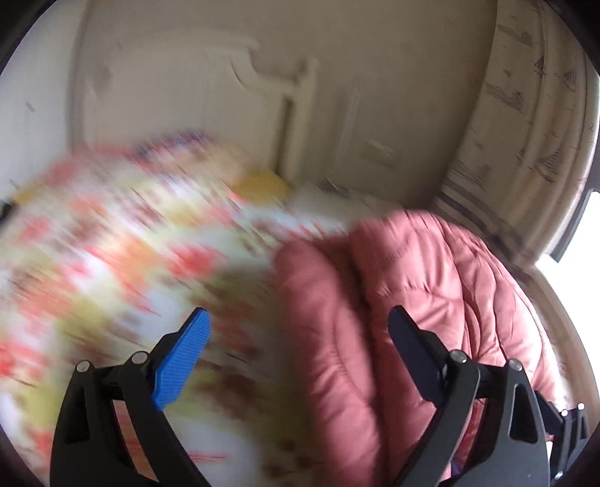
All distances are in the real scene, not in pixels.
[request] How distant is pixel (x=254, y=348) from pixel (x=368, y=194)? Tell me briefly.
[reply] Roughly 1018 mm.
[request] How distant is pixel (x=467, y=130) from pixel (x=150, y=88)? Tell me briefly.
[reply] Roughly 1578 mm.
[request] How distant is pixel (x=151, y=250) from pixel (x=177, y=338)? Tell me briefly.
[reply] Roughly 248 mm.
